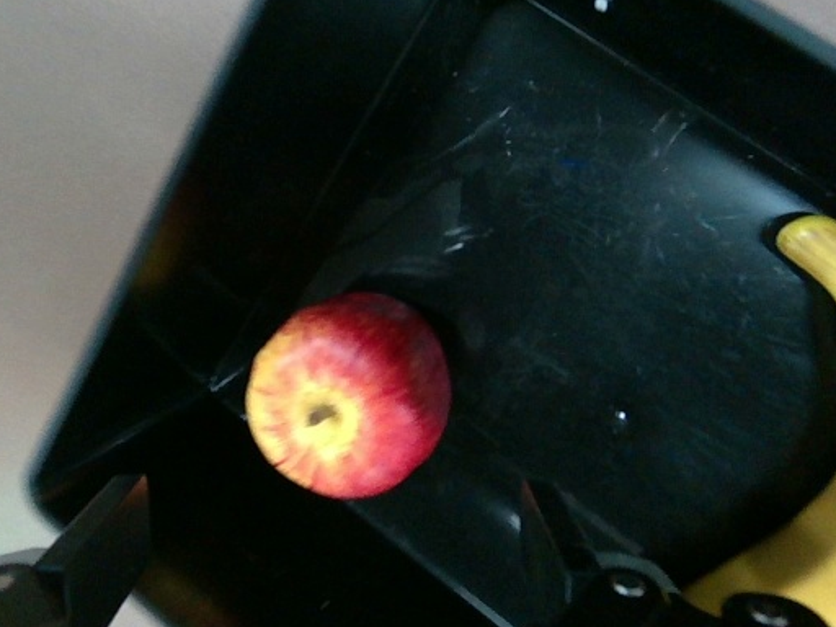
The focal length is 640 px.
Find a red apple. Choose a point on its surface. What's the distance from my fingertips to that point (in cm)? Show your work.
Where the fingertips would meet: pixel (334, 514), depth ≈ 16.4 cm
Red apple: pixel (348, 394), depth ≈ 20.8 cm
Forward = object depth - fingertip depth = 20.8 - 16.4 = 4.4 cm
Right of the fingertips ≈ 0.2 cm
Down from the fingertips ≈ -2.3 cm
Distance = sqrt(forward^2 + right^2 + down^2) = sqrt(4.4^2 + 0.2^2 + (-2.3)^2) = 5.0 cm
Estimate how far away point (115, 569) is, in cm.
13.2
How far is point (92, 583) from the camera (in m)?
0.122
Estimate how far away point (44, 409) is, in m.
0.350
